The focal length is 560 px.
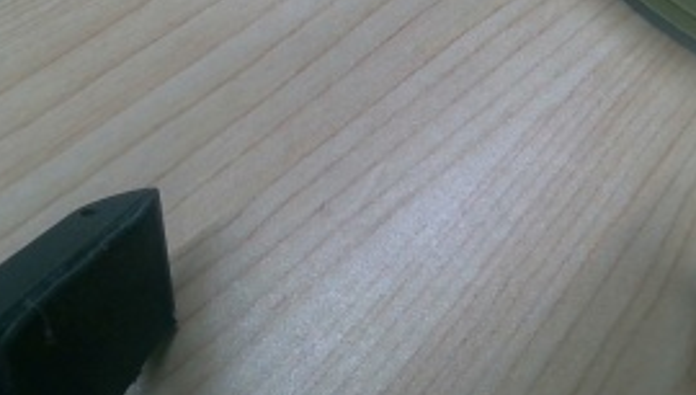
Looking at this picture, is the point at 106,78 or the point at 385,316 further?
the point at 106,78

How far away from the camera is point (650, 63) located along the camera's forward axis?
0.114 m

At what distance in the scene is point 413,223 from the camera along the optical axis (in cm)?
10.3

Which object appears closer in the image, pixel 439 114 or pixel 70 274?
pixel 70 274

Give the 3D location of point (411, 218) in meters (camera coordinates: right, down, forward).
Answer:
(0.012, 0.004, 0.103)

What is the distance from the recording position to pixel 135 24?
0.413 feet

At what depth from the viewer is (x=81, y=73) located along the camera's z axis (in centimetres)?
12.1

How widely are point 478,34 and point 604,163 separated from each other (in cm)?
3.9

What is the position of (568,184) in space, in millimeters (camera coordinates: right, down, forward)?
(42, -2, 104)

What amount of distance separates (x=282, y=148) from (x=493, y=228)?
4.3cm

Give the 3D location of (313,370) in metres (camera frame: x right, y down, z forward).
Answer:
(-0.006, 0.028, 0.094)

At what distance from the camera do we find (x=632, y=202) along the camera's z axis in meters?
0.102

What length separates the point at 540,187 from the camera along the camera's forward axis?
104 millimetres

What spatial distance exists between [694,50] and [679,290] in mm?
55

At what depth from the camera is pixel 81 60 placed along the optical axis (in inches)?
4.83

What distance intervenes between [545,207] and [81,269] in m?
0.077

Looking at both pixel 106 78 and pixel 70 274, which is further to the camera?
pixel 106 78

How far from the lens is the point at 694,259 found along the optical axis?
97 millimetres

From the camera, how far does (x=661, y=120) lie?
10.9cm

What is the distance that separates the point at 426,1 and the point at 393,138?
37 millimetres

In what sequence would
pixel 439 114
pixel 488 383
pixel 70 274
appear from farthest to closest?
pixel 439 114, pixel 488 383, pixel 70 274

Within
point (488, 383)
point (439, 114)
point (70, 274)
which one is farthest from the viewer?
point (439, 114)
